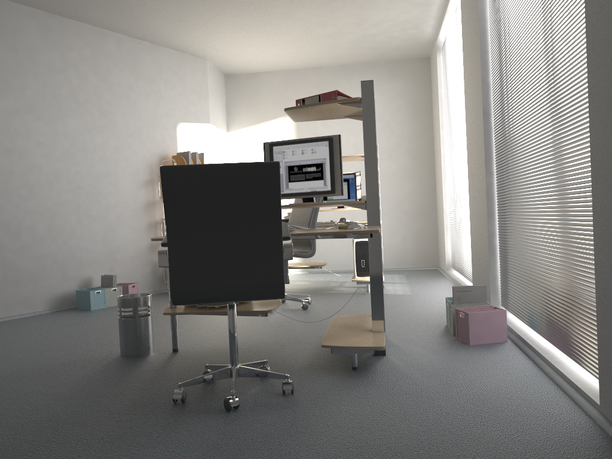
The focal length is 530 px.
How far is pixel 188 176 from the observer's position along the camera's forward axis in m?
2.15

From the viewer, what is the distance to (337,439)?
6.28 feet

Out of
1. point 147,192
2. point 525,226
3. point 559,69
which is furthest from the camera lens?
point 147,192

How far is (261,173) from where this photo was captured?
7.16 ft

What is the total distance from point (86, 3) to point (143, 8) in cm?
53

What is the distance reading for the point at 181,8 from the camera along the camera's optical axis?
17.6ft

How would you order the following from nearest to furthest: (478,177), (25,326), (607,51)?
1. (607,51)
2. (478,177)
3. (25,326)

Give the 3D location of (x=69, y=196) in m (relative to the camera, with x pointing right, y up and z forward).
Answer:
(-2.43, 0.33, 5.44)

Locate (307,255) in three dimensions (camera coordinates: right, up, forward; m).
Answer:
(0.01, -0.23, 4.72)

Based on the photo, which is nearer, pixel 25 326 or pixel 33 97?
pixel 25 326

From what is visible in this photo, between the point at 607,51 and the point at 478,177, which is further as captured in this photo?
the point at 478,177

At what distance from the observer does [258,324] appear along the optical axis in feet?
13.4

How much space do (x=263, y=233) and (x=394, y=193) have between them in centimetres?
554

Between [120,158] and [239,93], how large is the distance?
2521 mm

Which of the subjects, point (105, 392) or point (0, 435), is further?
point (105, 392)

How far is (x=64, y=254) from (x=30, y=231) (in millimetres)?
411

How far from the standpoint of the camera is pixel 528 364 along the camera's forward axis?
271cm

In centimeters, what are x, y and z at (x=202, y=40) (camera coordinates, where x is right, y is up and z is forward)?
(-124, 226, 634)

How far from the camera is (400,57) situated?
292 inches

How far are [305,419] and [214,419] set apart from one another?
0.38 metres

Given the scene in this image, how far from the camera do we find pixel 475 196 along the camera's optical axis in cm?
440

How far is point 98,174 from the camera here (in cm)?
573

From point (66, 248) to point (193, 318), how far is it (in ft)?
6.00
